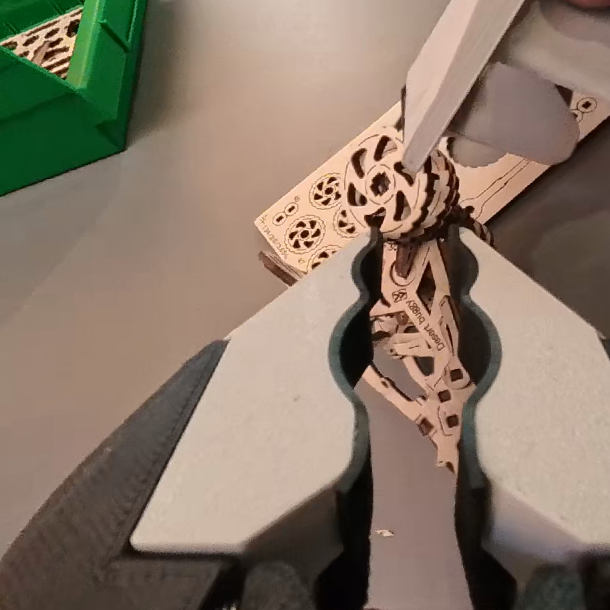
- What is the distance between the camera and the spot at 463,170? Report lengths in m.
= 0.242
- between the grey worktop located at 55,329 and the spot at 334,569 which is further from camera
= grey worktop located at 55,329
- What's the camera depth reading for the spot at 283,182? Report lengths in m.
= 0.296
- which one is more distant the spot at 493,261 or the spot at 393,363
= spot at 393,363
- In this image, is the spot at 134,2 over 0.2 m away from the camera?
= yes
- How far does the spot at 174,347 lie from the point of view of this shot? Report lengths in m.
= 0.285
